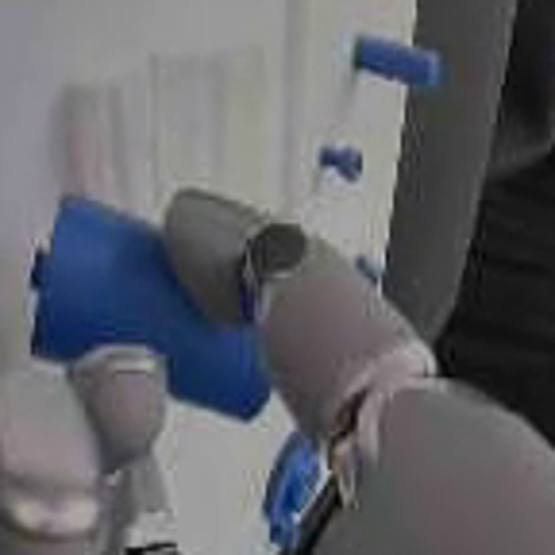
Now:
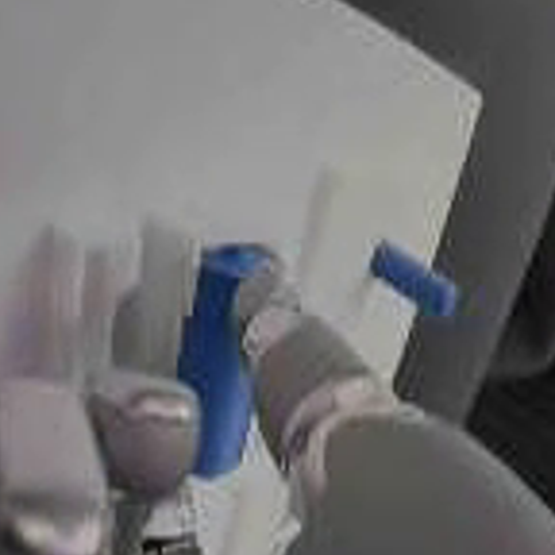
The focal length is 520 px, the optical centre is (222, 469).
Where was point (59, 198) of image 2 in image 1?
[73, 58]
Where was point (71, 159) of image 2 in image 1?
[76, 22]
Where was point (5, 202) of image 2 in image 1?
[28, 72]
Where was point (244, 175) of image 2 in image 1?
[225, 0]
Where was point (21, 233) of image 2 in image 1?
[46, 96]
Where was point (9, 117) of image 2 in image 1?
out of view
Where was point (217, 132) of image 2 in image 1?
out of view
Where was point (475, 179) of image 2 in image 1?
out of view
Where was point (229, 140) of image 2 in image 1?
out of view
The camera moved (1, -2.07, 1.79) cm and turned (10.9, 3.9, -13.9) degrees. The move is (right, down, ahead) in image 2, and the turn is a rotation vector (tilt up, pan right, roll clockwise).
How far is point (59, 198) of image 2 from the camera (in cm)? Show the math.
Same point in image 1: (73, 58)
Lens distortion: too large to triangulate
Estimated depth ≈ 11.6 cm
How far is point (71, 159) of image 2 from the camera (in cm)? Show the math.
Same point in image 1: (76, 22)
Lens distortion: too large to triangulate
Estimated depth ≈ 11.3 cm
